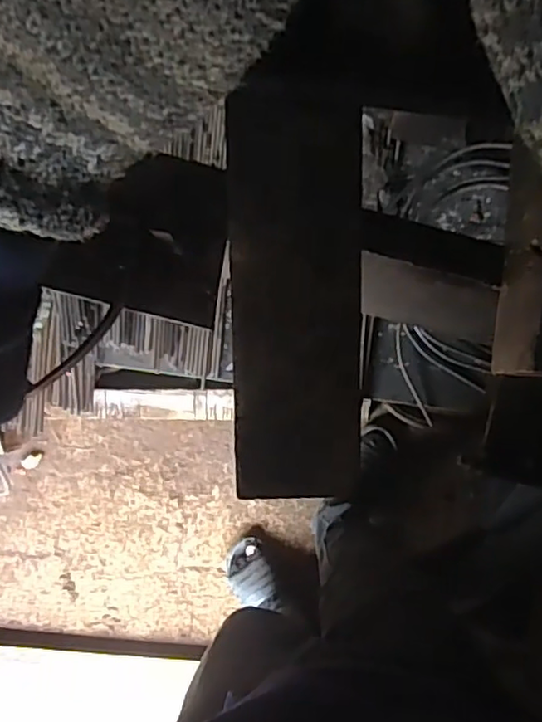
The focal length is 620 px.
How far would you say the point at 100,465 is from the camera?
4.008 ft

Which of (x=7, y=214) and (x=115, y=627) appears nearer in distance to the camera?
(x=7, y=214)

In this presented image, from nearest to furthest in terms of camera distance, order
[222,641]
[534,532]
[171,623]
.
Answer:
[222,641] < [534,532] < [171,623]

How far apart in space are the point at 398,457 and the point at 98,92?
111.6cm

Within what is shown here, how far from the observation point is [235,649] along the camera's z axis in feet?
2.195

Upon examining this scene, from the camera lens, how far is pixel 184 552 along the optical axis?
48.27 inches

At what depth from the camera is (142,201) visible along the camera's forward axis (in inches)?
10.54

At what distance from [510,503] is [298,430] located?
3.015 ft

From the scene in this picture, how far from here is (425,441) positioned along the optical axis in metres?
1.211

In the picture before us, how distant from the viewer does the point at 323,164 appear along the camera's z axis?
0.237 m

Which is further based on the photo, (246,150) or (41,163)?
(246,150)

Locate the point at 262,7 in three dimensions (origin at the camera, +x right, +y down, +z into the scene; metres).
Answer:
(-0.001, -0.068, 0.143)

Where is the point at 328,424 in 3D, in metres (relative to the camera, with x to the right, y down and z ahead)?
(0.023, 0.027, 0.242)

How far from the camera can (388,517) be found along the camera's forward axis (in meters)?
1.175

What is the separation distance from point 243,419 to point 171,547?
3.489 ft

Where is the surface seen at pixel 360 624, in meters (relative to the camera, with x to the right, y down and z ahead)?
(0.099, 0.292, 0.639)

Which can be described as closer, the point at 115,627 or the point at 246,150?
the point at 246,150

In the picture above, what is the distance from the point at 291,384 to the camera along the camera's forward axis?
0.784 ft

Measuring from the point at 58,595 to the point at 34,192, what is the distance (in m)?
1.240

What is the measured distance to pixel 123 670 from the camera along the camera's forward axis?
1359 mm

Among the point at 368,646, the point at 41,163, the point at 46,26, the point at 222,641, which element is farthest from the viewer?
the point at 222,641

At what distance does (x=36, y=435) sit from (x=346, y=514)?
617mm

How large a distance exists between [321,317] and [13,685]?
138.2 centimetres
